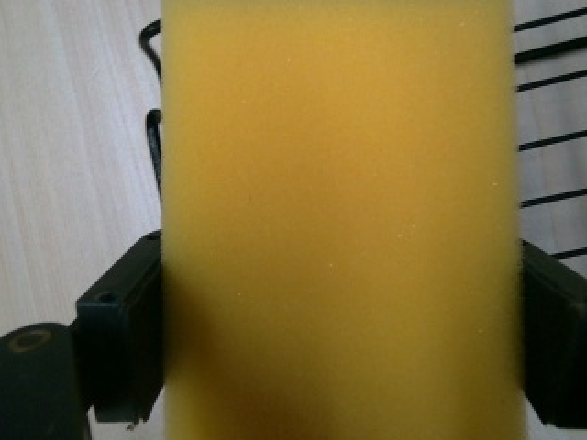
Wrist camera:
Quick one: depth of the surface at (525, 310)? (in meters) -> approximately 0.076 meters
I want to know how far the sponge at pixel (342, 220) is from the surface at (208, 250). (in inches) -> approximately 0.9 inches
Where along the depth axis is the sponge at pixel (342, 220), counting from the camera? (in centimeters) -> approximately 6.7 centimeters
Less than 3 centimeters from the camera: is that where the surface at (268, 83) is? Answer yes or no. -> no
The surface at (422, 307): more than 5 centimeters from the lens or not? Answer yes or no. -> yes
